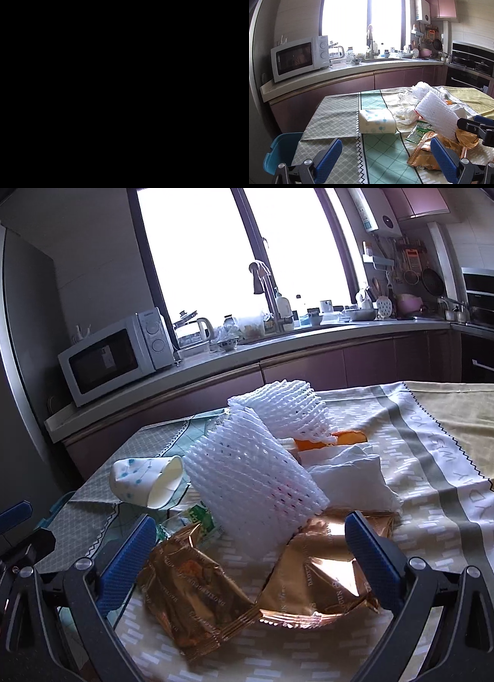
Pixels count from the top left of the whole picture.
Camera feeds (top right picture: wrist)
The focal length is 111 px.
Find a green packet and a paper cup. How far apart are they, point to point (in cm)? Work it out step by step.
Green packet: at (417, 133), depth ≈ 23.0 cm
Paper cup: at (376, 122), depth ≈ 22.5 cm
Difference across the image ≈ 9.2 cm
Depth difference = 23.0 - 22.5 = 0.5 cm
Distance = sqrt(difference across the image^2 + depth difference^2) = sqrt(9.2^2 + 0.5^2) = 9.2 cm
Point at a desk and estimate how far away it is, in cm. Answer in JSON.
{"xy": [334, 116], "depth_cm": 30.4}
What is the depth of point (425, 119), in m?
0.230
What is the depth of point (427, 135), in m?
0.211
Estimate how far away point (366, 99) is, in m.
0.408
